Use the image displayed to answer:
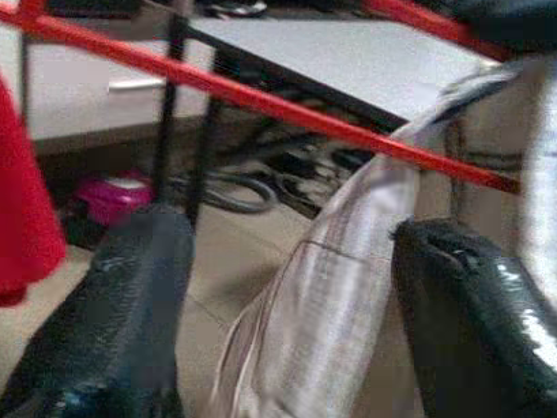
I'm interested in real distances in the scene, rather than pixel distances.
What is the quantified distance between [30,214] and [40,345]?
0.486 meters

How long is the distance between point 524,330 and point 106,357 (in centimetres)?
4.8

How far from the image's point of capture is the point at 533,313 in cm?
6.9

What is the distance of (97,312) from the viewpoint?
0.221 ft

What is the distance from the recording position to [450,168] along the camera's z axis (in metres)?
0.260

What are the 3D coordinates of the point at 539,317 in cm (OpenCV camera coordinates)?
(3.1, 1.3, 6.8)

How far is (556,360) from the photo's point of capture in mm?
64

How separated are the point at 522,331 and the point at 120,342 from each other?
4.7cm

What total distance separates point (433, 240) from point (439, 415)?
0.026 metres

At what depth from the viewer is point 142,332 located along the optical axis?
6.6 centimetres

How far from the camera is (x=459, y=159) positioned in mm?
300

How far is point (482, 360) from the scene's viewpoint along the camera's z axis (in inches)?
2.75

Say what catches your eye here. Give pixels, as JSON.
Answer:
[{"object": "cloth", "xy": [301, 342]}]

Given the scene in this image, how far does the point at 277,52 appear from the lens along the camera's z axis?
77.1 centimetres

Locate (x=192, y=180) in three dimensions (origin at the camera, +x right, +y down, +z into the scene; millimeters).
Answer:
(-150, -48, 943)
